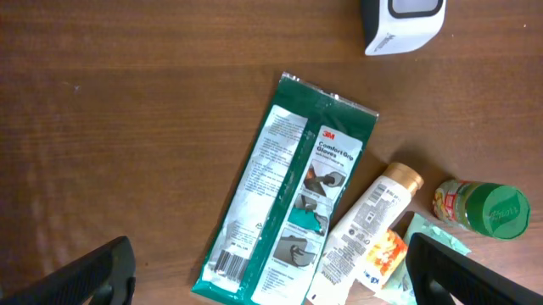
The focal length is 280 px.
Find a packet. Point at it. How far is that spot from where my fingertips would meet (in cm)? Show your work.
Where the fingertips would meet: pixel (269, 250), depth: about 9.5 cm
Packet: pixel (316, 130), depth: about 36.4 cm
Forward = object depth - fingertip depth = 36.4 - 9.5 = 26.9 cm
Right of the fingertips: about 5.9 cm
Down from the fingertips: about -6.4 cm
Straight-line distance = sqrt(forward^2 + right^2 + down^2) = sqrt(26.9^2 + 5.9^2 + (-6.4)^2) = 28.3 cm
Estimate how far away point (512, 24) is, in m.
0.442
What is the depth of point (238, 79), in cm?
37.1
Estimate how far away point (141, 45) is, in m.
0.354
